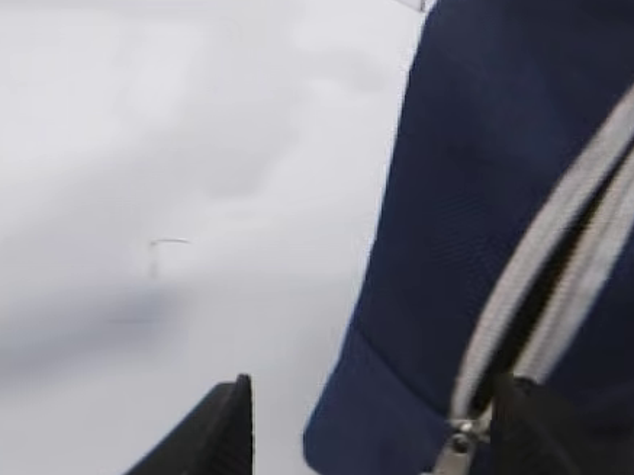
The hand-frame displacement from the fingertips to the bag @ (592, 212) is 5 centimetres right, 2 centimetres up and 5 centimetres forward.
